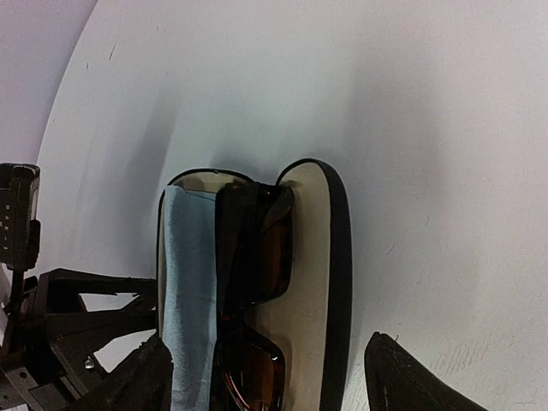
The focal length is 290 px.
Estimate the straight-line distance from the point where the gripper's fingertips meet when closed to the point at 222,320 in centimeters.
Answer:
5.6

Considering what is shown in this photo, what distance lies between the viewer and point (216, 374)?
0.144 metres

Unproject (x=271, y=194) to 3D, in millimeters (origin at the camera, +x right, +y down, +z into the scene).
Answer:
(2, -6, 147)

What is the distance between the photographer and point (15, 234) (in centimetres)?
10.7

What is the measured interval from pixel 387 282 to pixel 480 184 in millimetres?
71

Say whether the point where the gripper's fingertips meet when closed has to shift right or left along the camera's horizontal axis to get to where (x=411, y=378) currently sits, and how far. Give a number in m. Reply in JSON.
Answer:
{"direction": "right", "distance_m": 0.038}

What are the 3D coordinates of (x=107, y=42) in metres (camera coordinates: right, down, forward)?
(-0.211, -0.215, 0.306)

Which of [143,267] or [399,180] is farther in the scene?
[143,267]

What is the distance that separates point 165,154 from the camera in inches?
8.57

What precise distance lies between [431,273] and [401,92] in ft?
0.328

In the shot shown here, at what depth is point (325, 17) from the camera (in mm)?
173

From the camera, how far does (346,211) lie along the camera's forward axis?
113 millimetres

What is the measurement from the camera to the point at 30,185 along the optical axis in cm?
11.1

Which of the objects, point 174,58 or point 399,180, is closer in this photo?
point 399,180

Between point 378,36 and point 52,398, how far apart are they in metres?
0.277

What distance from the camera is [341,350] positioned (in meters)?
0.108

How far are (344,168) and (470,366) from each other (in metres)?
0.129

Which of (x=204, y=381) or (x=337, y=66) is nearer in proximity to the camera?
(x=204, y=381)

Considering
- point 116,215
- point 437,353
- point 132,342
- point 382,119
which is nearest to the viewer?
point 437,353

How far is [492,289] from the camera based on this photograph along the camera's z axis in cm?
11.4

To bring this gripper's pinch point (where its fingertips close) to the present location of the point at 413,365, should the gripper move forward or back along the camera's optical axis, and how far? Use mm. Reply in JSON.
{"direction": "back", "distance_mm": 25}

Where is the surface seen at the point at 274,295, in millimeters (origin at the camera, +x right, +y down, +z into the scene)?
(3, 47, 150)

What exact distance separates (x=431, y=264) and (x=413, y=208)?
0.098 feet

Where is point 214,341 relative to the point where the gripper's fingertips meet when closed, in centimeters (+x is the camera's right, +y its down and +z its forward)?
(-2.9, 2.0, 4.9)

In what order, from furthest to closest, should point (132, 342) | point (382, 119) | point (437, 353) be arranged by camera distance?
1. point (132, 342)
2. point (382, 119)
3. point (437, 353)

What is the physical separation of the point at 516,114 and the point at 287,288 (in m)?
0.161

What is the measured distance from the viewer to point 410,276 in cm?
13.4
